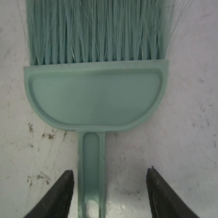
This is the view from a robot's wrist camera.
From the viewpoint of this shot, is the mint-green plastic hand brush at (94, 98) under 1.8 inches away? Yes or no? no
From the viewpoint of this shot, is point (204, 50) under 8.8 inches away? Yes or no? yes
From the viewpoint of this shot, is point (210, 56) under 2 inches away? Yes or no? no
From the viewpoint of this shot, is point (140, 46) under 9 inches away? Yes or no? yes
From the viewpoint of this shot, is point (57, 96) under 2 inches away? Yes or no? no
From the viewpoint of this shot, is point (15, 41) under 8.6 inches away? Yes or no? yes
